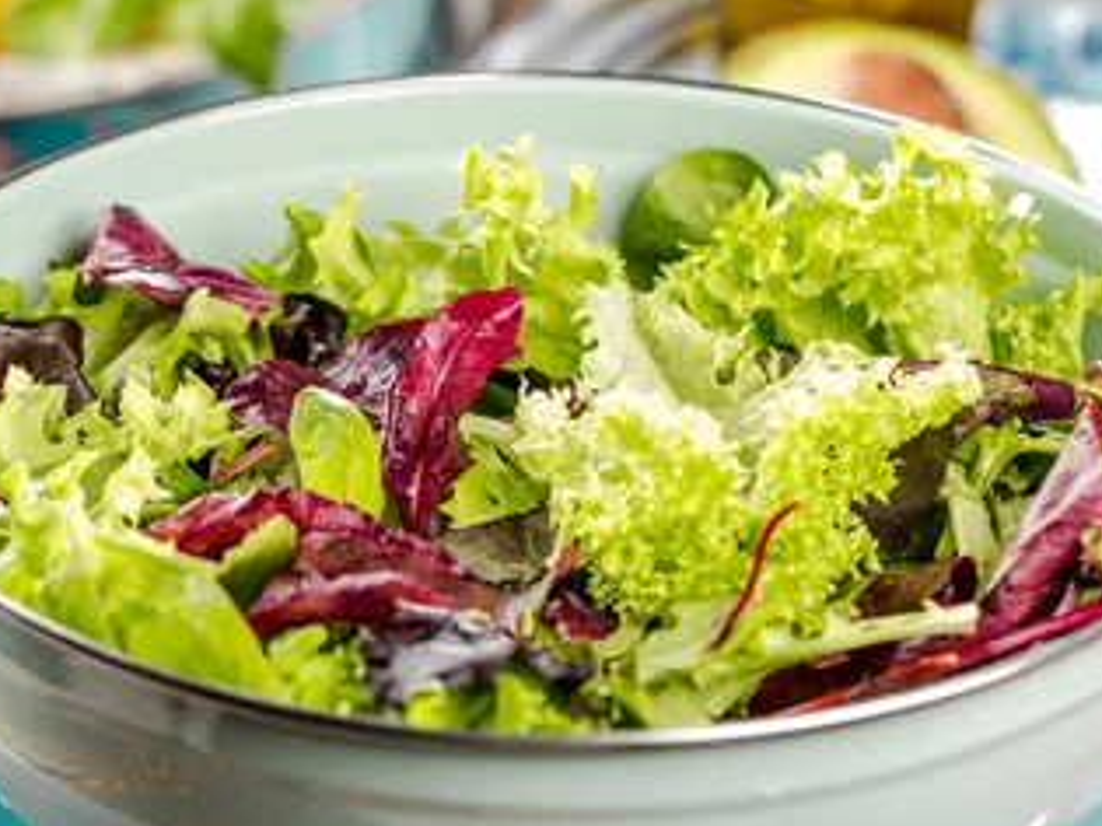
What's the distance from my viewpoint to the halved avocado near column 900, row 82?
928 mm
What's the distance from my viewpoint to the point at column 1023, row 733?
571 mm
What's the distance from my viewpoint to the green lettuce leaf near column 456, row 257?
688 mm
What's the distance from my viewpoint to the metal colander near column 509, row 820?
557 mm
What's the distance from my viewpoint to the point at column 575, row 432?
614 mm
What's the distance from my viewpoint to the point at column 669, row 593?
598 mm
